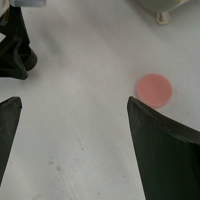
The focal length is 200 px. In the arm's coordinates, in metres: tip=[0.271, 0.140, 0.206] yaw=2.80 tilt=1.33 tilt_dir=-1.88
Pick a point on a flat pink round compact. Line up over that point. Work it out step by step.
Flat pink round compact: pixel (153, 90)
Going straight down, the gripper lands at: (95, 140)
Offset right in the picture ≈ 0.095 m
Offset up in the picture ≈ 0.072 m
Picture right, in the arm's axes = (cos(yaw), sin(yaw)) = (cos(2.80), sin(2.80)) = (-0.942, 0.335)
Picture up, in the arm's axes = (-sin(yaw), cos(yaw)) = (-0.335, -0.942)
Move = offset right · picture right + offset up · picture up = 0.095 · (-0.942, 0.335) + 0.072 · (-0.335, -0.942) = (-0.114, -0.036) m
Goal = tip + move = (0.271, 0.140) + (-0.114, -0.036) = (0.157, 0.104) m
Distance to move = √((-0.114)² + (-0.036)²) = 0.120 m
Lined up already (within 0.02 m)? 0.120 ≥ 0.02, so no
